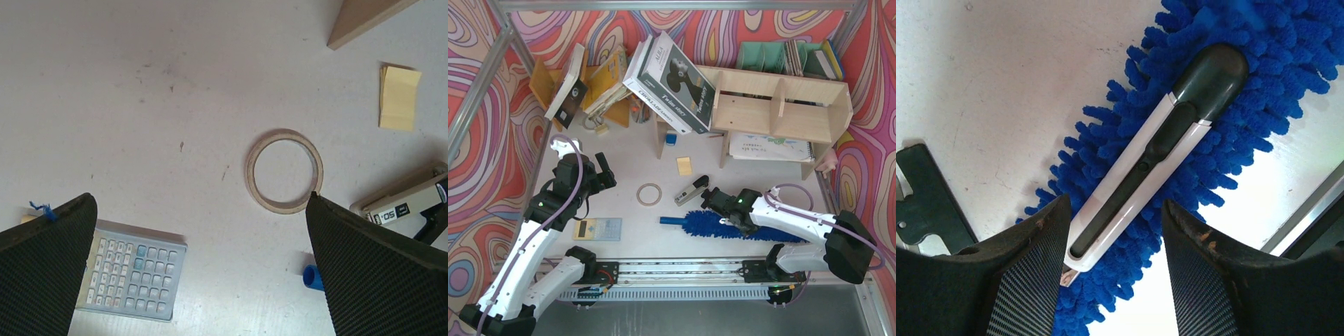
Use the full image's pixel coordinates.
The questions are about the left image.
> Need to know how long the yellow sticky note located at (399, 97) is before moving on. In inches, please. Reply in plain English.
The physical length of the yellow sticky note located at (399, 97) comes to roughly 3.1 inches.
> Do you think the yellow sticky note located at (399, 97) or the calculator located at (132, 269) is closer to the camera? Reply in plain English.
Of the yellow sticky note located at (399, 97) and the calculator located at (132, 269), the lower depth value goes to the calculator.
